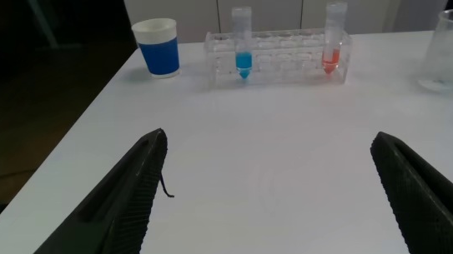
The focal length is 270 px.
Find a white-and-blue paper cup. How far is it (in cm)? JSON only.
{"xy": [154, 30], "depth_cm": 44.9}
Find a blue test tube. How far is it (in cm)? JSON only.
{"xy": [242, 12], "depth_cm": 41.4}
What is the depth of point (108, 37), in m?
3.02
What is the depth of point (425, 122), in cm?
37.1
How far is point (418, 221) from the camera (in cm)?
8.2
